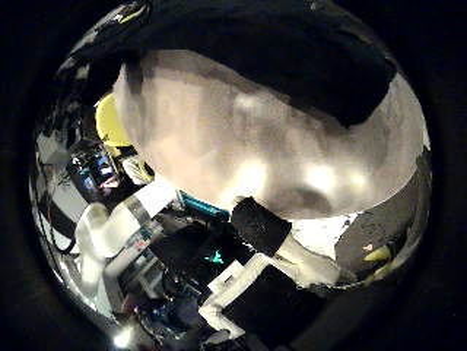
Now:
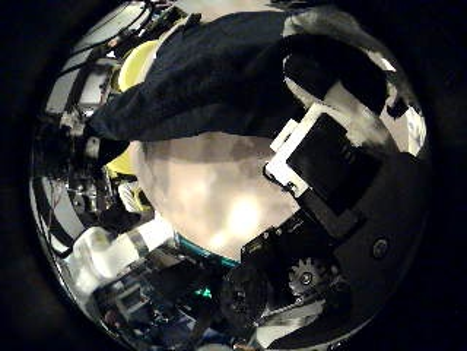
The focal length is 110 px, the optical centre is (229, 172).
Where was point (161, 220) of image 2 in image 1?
[160, 179]
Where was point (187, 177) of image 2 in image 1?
[175, 102]
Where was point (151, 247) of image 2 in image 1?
[152, 213]
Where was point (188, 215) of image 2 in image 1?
[183, 159]
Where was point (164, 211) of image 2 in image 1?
[160, 166]
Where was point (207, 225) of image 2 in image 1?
[209, 168]
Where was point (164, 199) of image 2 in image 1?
[154, 148]
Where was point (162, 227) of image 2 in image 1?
[163, 188]
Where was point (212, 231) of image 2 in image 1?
[216, 176]
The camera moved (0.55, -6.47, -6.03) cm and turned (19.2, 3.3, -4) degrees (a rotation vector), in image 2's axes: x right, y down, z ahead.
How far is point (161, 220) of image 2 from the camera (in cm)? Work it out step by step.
Same point in image 1: (160, 179)
Lens distortion: too large to triangulate
Estimated depth ≈ 35.9 cm
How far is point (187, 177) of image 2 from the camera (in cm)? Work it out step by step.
Same point in image 1: (175, 102)
Lens distortion: too large to triangulate
Estimated depth ≈ 20.6 cm
